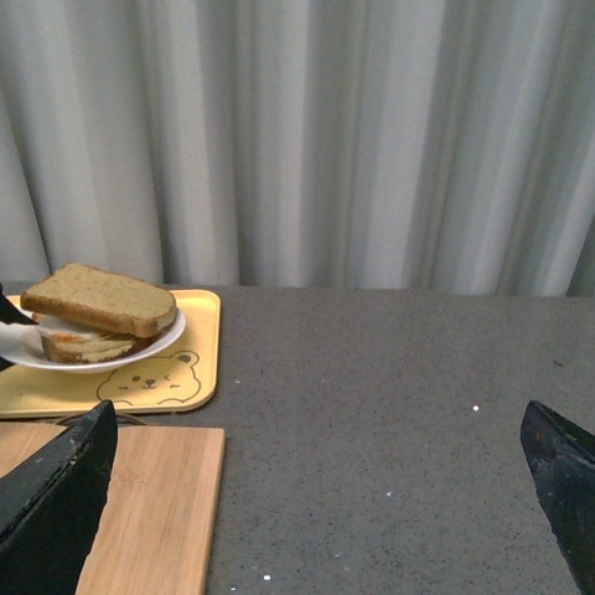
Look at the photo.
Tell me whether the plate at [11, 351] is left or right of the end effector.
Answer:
left
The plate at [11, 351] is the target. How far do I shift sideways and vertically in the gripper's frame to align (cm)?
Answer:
25.5cm left; 20.6cm down
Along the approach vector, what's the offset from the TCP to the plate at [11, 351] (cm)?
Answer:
30.7cm
